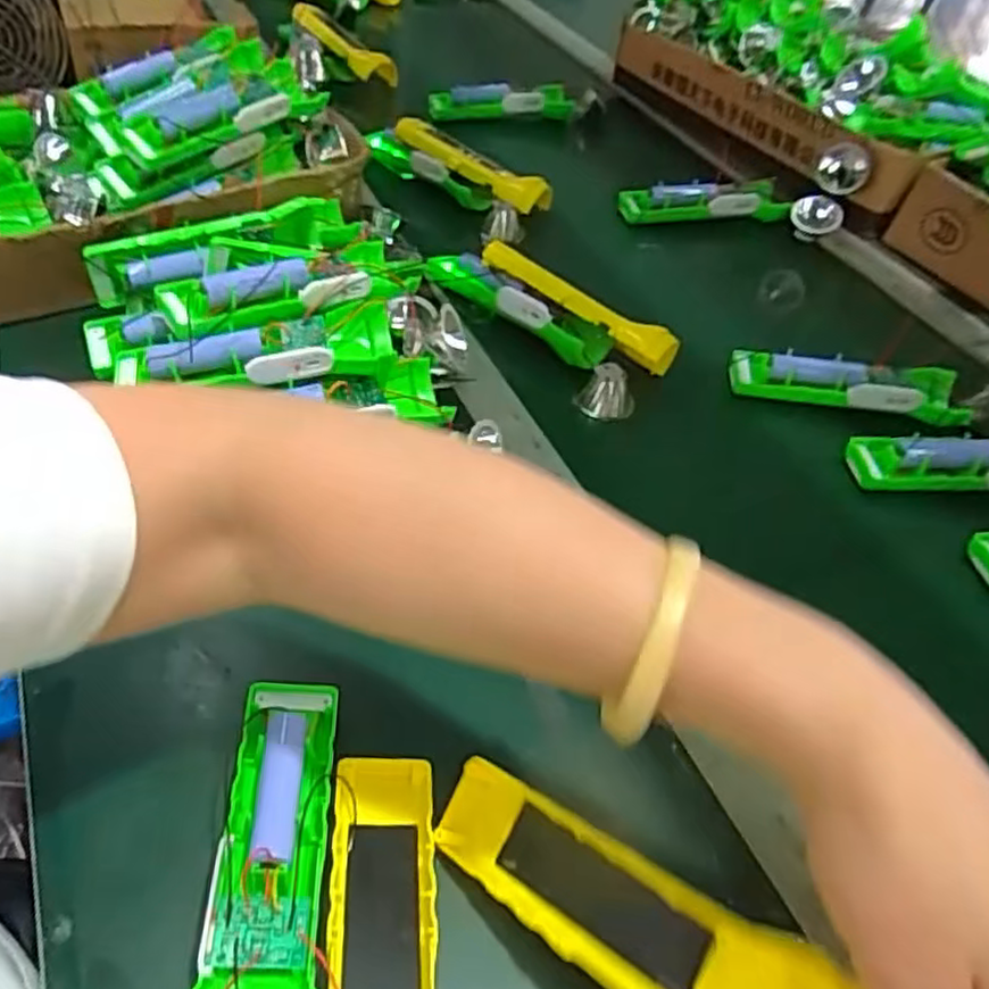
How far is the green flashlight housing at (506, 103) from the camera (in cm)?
88.3
